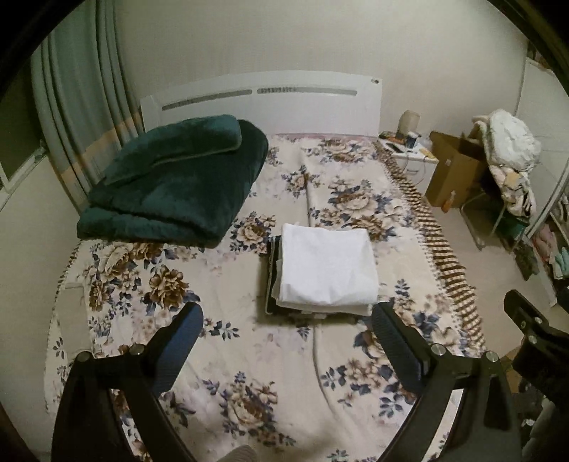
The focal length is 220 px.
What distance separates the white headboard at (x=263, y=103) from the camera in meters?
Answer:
1.355 m
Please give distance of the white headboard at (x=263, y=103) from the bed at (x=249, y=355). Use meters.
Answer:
1.553 m
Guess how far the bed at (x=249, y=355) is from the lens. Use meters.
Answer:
0.514 m
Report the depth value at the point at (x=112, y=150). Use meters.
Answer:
1.158 m
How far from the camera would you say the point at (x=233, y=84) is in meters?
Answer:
1.250 m
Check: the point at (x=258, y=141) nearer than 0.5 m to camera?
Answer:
no
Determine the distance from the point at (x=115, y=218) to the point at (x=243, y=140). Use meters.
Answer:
0.716 m
